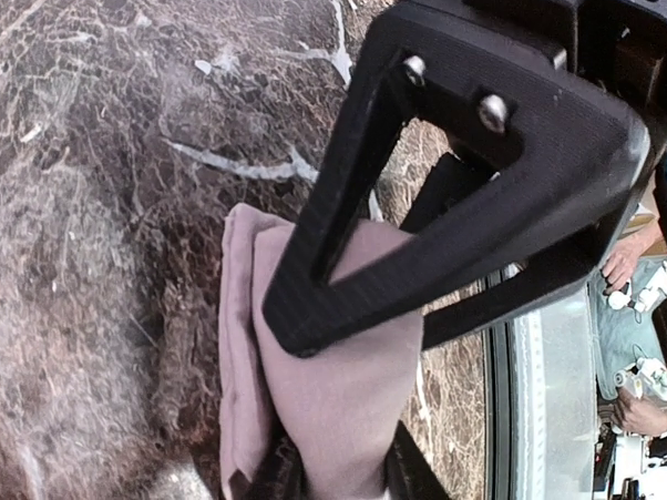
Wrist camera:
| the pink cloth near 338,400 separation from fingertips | 2.7cm. |
